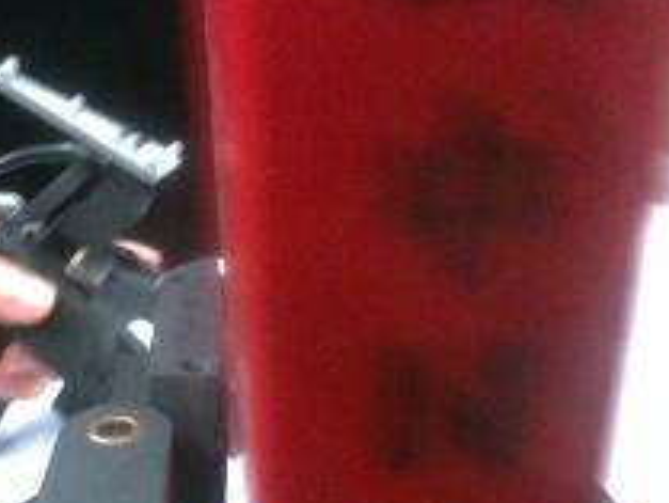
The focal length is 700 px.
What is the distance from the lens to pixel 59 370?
0.797 feet

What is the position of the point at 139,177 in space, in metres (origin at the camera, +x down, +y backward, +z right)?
(-0.028, -0.260, -0.075)

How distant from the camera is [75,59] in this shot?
109.1 centimetres

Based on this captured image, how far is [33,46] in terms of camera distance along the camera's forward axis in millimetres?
1044

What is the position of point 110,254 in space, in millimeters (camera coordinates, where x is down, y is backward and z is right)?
(1, -291, -97)

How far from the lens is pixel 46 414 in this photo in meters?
0.33

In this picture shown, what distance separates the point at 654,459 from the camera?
0.30m

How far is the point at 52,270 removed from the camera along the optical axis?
25.1 centimetres

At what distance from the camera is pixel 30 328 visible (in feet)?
0.79

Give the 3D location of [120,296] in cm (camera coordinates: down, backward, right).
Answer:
(2.0, -29.4, -9.4)

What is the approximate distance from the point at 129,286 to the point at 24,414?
9.9 cm

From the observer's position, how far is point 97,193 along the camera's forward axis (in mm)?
257

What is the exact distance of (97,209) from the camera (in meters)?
0.26
